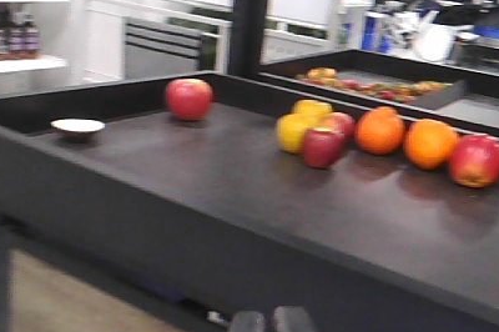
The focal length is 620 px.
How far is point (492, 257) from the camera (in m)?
0.854
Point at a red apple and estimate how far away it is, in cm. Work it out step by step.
Pixel: (477, 164)
Opposite edges: (477, 134), (477, 186)
Size in pixels = 186 − 134 = 52 px
True size ≈ 9.6 cm
Distance from the camera = focal length × true size / size in pixels = 620 × 9.6 / 52 = 114.5 cm
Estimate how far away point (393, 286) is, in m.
0.600
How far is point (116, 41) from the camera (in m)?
2.852
